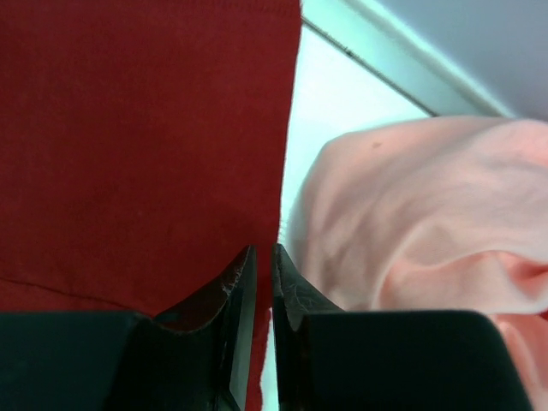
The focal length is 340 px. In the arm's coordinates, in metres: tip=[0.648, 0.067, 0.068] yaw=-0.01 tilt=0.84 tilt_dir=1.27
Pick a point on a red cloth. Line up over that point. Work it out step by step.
Red cloth: pixel (145, 107)
Where the gripper would land: (251, 242)
Gap right in the picture ≈ -0.048 m
Gap up in the picture ≈ 0.065 m
Picture right, in the arm's axes = (cos(yaw), sin(yaw)) = (cos(-0.01), sin(-0.01)) = (1.000, -0.010)
Picture up, in the arm's axes = (-sin(yaw), cos(yaw)) = (0.010, 1.000)
Move = gap right · picture right + gap up · picture up = -0.048 · (1.000, -0.010) + 0.065 · (0.010, 1.000) = (-0.047, 0.065) m
New position = tip + move = (0.648, 0.067) + (-0.047, 0.065) = (0.601, 0.132) m
Length of the move = √((-0.047)² + 0.065²) = 0.080 m
Lined up before moving (within 0.02 m)? 0.080 ≥ 0.02, so no
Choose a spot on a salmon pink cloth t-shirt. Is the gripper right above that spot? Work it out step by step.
Salmon pink cloth t-shirt: pixel (425, 211)
Where the gripper would land: (251, 242)
Gap right in the picture ≈ 0.063 m
Gap up in the picture ≈ 0.017 m
Picture right, in the arm's axes = (cos(yaw), sin(yaw)) = (cos(-0.01), sin(-0.01)) = (1.000, -0.010)
Picture up, in the arm's axes = (-sin(yaw), cos(yaw)) = (0.010, 1.000)
Move = gap right · picture right + gap up · picture up = 0.063 · (1.000, -0.010) + 0.017 · (0.010, 1.000) = (0.063, 0.016) m
New position = tip + move = (0.648, 0.067) + (0.063, 0.016) = (0.711, 0.083) m
Length of the move = √(0.063² + 0.016²) = 0.065 m
Lined up (within 0.02 m)? 0.065 ≥ 0.02, so no
